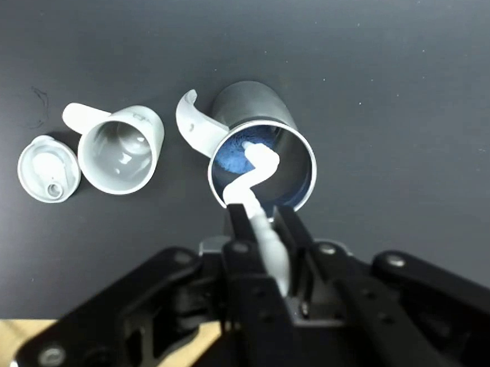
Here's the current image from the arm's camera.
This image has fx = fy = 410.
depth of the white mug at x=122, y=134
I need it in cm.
55.1
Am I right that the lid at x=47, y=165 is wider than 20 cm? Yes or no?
No.
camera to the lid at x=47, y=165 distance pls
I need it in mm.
571
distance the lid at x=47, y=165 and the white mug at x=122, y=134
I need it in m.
0.116
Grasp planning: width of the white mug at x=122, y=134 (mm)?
88
